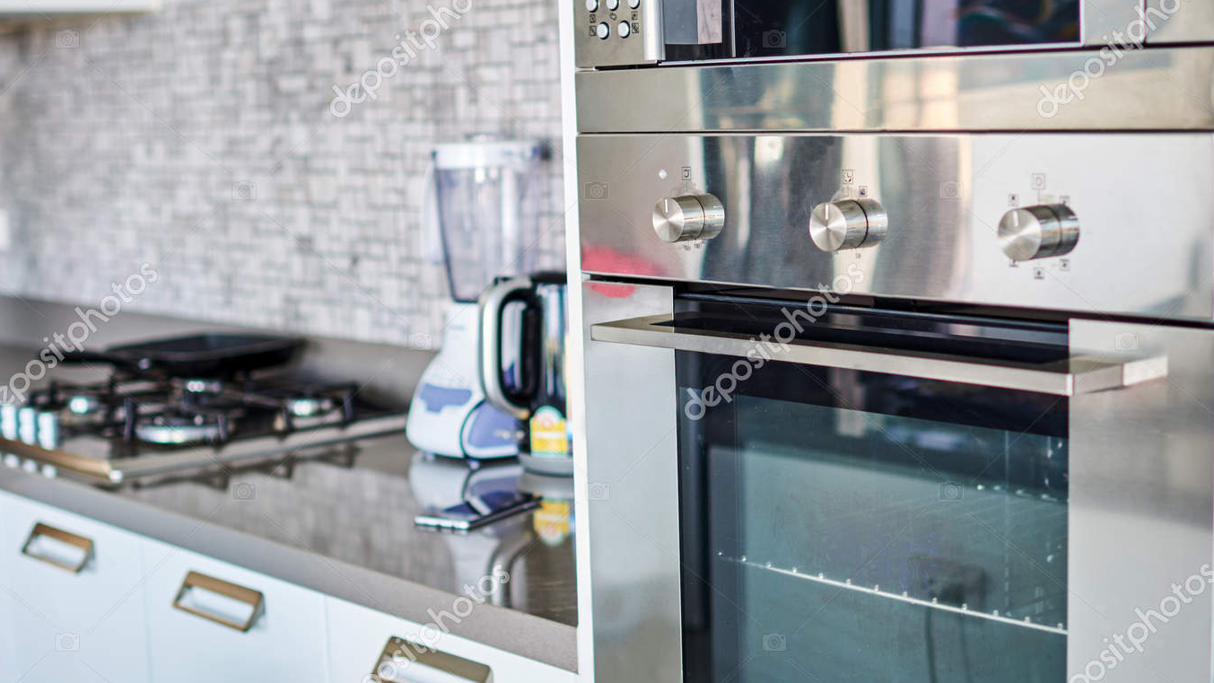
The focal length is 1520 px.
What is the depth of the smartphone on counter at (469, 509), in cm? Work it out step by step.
Opposite edges: (423, 528), (532, 494)
Real size ≈ 13.5 cm
Size in pixels = √((532 − 423)² + (528 − 494)²) = 114 px
Depth = focal length × real size ÷ size in pixels = 1520 × 13.5 ÷ 114 = 180.0 cm
